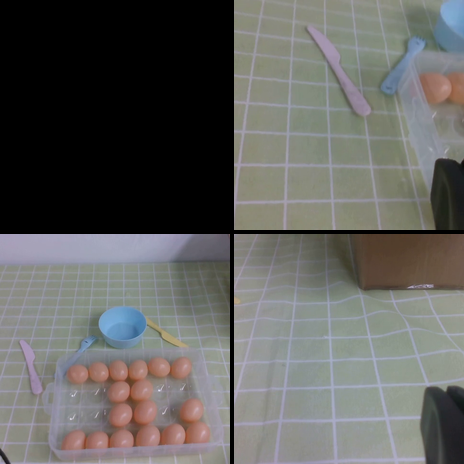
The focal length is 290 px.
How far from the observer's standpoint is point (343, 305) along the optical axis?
1.335 ft

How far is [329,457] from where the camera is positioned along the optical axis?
0.236 meters

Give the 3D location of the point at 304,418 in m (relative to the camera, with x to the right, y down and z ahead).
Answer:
(-0.041, 0.064, 0.266)

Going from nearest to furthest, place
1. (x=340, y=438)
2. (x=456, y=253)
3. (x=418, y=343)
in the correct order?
(x=340, y=438), (x=418, y=343), (x=456, y=253)

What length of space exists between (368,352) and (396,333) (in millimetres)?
48

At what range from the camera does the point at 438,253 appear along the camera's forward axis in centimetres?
40.4

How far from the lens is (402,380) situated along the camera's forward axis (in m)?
0.299

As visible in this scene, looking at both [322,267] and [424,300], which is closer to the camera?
[424,300]

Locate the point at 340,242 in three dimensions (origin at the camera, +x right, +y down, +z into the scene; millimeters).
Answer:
(-16, -205, 565)

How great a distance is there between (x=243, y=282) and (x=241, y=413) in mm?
266

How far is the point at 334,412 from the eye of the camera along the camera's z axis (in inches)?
10.64

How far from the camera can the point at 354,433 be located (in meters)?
0.253

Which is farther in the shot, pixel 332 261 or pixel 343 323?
pixel 332 261

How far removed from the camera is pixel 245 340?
0.352 m

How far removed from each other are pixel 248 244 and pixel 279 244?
65mm

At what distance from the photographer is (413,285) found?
0.433m

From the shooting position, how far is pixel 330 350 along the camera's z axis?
0.337m

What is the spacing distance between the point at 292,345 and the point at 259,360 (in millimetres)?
43

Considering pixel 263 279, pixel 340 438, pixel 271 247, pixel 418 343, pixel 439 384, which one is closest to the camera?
pixel 340 438

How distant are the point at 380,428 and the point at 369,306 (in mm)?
194

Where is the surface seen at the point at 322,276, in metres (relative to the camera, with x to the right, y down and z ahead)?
(-0.044, -0.118, 0.469)

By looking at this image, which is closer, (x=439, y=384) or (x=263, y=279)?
(x=439, y=384)

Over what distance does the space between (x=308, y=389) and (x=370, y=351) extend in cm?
8.8
